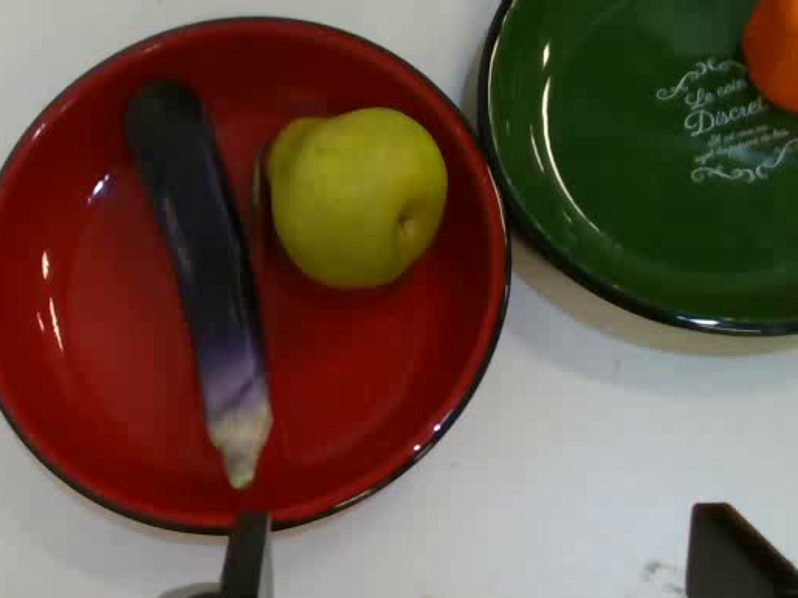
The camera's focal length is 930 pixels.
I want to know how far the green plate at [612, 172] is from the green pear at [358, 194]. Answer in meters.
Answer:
Around 0.134 m
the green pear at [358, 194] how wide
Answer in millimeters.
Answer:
Around 76 mm
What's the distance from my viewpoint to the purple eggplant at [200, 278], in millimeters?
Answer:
Around 414 mm
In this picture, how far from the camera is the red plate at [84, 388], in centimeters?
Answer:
Around 44.3 cm
